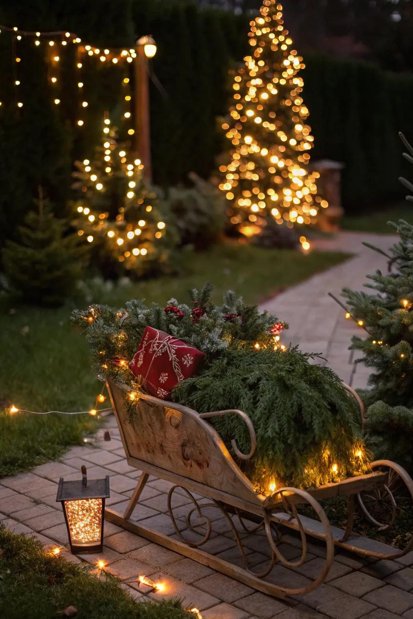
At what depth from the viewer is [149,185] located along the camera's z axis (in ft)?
33.1

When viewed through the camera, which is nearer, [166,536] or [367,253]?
[166,536]

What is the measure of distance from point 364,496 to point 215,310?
1.34 m

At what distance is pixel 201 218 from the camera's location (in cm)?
1131

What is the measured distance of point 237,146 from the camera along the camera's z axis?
12517mm

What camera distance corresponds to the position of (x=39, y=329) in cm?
755

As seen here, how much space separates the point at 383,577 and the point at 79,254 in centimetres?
553

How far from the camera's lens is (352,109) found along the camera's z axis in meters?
16.7

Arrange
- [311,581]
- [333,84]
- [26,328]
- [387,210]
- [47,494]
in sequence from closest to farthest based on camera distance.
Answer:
[311,581]
[47,494]
[26,328]
[333,84]
[387,210]

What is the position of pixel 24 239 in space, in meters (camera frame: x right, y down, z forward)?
(-1.83, -0.70, 8.27)

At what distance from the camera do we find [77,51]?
940 cm

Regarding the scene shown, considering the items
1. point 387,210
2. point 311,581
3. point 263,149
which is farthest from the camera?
point 387,210

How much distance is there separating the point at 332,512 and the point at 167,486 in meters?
1.00

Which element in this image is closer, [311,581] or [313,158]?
[311,581]

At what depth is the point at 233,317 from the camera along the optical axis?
4249 mm

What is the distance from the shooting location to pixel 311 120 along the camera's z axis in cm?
1597

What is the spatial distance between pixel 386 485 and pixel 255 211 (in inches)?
349

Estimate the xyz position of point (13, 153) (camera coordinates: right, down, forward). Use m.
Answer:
(-2.11, -1.70, 9.01)

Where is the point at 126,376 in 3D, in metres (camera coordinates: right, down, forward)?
(-0.39, 0.33, 4.03)

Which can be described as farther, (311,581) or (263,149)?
(263,149)

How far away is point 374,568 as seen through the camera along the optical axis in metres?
3.80

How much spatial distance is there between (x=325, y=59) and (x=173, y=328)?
13.1 m

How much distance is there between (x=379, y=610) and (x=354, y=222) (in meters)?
13.4
